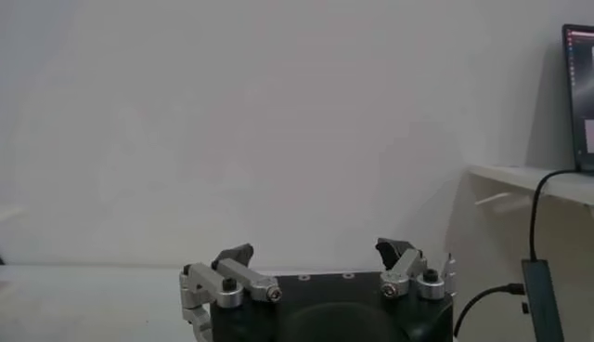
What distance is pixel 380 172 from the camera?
544 millimetres

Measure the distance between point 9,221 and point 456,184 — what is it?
792mm

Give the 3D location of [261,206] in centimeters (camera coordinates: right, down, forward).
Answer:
(-6.9, 5.4, 55.1)

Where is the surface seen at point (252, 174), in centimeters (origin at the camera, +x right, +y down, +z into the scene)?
(-8.2, -0.5, 53.9)

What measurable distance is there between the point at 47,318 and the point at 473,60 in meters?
0.75

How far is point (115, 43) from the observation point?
0.49 metres

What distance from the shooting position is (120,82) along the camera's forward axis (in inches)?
19.78

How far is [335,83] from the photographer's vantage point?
1.682ft

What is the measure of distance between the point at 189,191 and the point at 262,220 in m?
0.14

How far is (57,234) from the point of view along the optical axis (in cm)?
54.2

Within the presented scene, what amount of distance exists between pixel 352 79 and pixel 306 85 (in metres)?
0.08

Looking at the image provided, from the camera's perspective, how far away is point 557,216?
417 millimetres

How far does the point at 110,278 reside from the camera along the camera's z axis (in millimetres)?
520

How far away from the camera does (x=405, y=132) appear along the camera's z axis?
0.53 metres

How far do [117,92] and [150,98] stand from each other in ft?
0.18

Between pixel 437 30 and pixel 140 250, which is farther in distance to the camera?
pixel 140 250

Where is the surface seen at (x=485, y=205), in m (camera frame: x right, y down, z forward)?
(0.316, 0.049, 0.516)

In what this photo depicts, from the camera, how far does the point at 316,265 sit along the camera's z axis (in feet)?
1.91

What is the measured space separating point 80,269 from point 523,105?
835 mm
